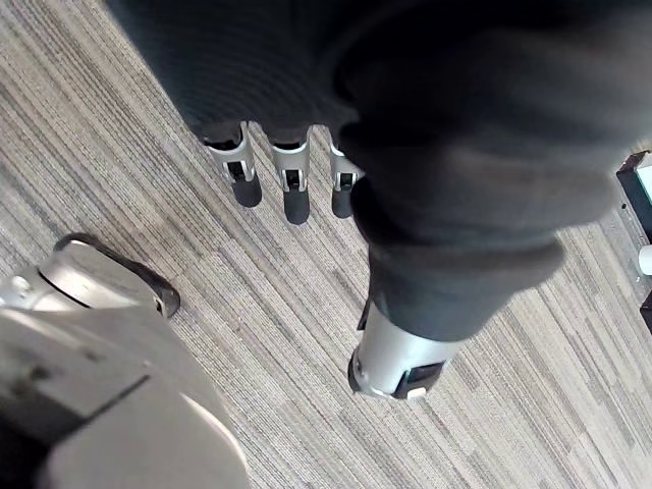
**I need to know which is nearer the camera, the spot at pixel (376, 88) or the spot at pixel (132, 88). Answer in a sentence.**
It's the spot at pixel (376, 88).

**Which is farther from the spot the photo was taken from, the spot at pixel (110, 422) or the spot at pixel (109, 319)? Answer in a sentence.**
I think the spot at pixel (109, 319).

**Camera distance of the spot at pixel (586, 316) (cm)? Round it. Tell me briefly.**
Somewhere near 74 cm.

